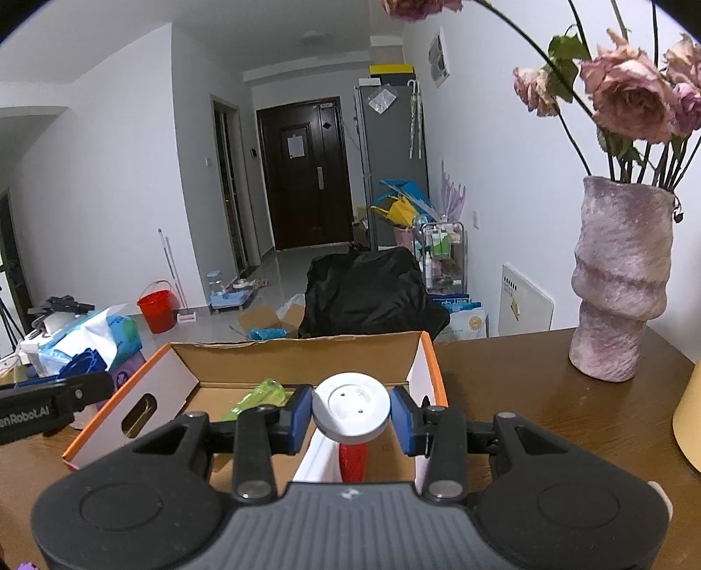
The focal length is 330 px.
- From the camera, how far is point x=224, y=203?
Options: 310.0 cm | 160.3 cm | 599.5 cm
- 310.0 cm
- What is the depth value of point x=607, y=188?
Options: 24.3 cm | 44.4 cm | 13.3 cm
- 24.3 cm
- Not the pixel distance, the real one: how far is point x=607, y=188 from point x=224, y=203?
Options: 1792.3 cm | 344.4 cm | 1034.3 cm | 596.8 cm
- 344.4 cm
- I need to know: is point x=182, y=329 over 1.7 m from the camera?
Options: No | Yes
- Yes
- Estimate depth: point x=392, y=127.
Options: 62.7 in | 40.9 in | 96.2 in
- 96.2 in
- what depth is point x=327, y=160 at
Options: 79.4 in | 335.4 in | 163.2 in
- 163.2 in
